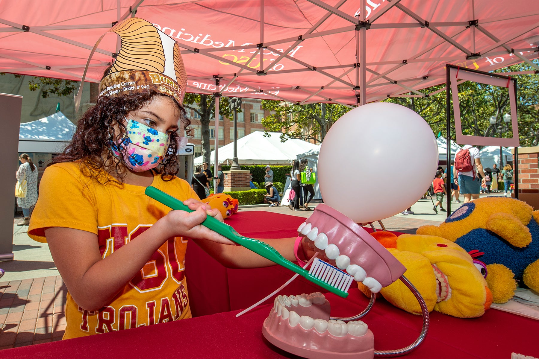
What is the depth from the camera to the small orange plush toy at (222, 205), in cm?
323.6
